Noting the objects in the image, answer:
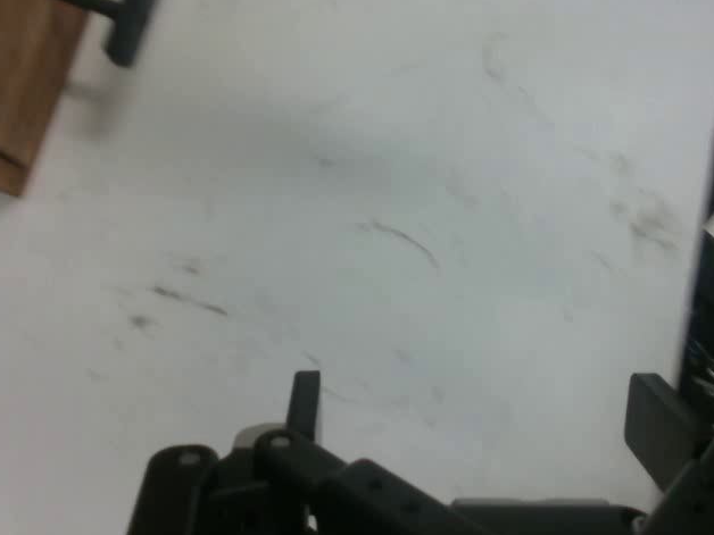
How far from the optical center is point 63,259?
420 mm

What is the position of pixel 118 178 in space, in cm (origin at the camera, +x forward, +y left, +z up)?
(42.9, 14.8, 5.5)

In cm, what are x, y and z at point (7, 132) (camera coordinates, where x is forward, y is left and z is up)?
(37.7, 19.0, 7.4)

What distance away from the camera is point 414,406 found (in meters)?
0.416

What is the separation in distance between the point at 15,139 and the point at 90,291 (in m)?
0.096

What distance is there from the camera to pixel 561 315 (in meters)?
0.429

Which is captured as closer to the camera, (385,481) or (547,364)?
(385,481)

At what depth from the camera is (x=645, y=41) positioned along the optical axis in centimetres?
46.3

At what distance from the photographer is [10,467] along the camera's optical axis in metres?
0.403

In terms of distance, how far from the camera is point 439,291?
427 mm

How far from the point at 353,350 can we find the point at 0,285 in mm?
215

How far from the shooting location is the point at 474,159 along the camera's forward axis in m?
0.442

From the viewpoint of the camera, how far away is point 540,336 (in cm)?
42.6

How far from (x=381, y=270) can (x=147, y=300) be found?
0.472ft

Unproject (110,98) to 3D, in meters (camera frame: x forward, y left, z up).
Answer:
(0.439, 0.156, 0.108)

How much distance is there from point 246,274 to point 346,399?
9.8 centimetres

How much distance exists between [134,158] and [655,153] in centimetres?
33.2

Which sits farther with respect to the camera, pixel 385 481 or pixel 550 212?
pixel 550 212

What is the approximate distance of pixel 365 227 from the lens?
432mm

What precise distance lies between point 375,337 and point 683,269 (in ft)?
0.651
